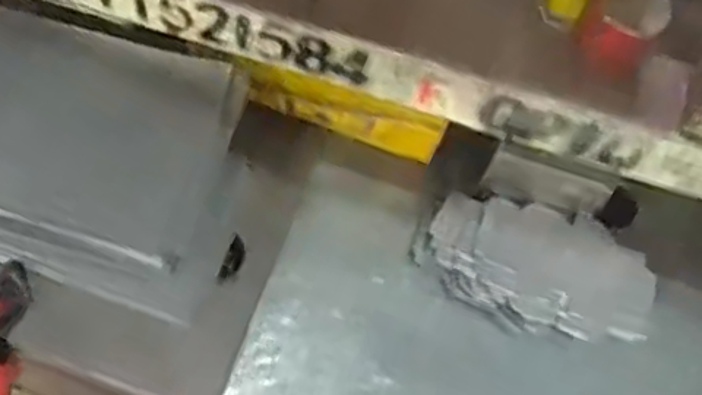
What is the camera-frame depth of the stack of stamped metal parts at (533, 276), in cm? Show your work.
Opposite edges: (413, 244), (654, 297)
Physical span across the view ≈ 16.2 cm
Span in pixels = √((654 - 413)² + (297 - 244)²) = 247 px
Focal length ≈ 870 px
Distance = focal length · physical span / span in pixels = 870 · 16.2 / 247 = 57.1 cm
